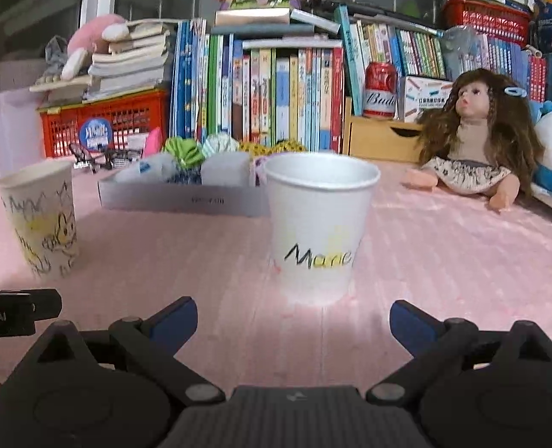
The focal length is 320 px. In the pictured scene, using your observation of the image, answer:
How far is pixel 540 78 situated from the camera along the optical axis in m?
0.488

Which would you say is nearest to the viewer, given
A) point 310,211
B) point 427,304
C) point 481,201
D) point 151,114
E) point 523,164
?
point 310,211

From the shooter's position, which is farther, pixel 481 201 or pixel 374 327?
pixel 481 201

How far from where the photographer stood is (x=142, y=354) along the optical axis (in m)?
0.069

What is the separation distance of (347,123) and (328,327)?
1.635 feet

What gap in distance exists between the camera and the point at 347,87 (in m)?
0.620

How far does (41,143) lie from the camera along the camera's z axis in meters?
0.645

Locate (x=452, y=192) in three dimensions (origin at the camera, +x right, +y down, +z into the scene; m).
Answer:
(0.269, -0.049, 0.434)

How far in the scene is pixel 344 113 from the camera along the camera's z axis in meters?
0.599

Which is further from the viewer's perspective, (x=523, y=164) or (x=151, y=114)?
(x=151, y=114)

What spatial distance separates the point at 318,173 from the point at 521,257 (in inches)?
9.28

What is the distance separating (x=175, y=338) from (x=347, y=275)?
13.5 centimetres

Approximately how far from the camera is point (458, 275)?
0.783 ft

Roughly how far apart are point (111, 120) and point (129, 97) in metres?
0.081

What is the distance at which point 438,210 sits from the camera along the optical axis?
371mm

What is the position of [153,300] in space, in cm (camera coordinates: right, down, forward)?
(-8.8, 5.4, 21.2)

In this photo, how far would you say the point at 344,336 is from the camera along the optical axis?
0.184 meters

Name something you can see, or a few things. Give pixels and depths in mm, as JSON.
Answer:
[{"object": "red crate", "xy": [103, 123], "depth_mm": 626}, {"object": "doll", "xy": [476, 135], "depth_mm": 422}, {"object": "low white box", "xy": [185, 202], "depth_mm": 345}]
